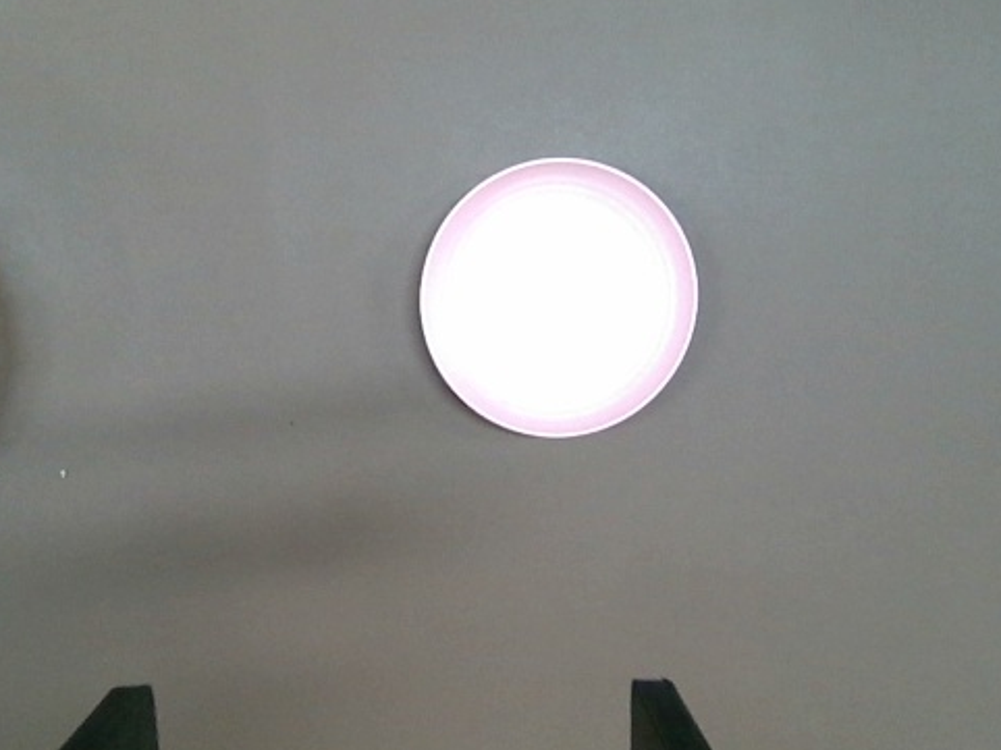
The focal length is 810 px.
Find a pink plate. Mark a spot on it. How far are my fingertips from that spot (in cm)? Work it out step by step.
Where the fingertips would meet: pixel (394, 695), depth ≈ 16.4 cm
Pink plate: pixel (559, 269), depth ≈ 58.6 cm
Ahead = object depth - fingertip depth = 58.6 - 16.4 = 42.2 cm
Right of the fingertips ≈ 9.3 cm
Down from the fingertips ≈ -15.7 cm
Distance = sqrt(ahead^2 + right^2 + down^2) = sqrt(42.2^2 + 9.3^2 + (-15.7)^2) = 46.0 cm
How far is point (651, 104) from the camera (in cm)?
57.2
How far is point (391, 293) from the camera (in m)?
0.596
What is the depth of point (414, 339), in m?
0.602
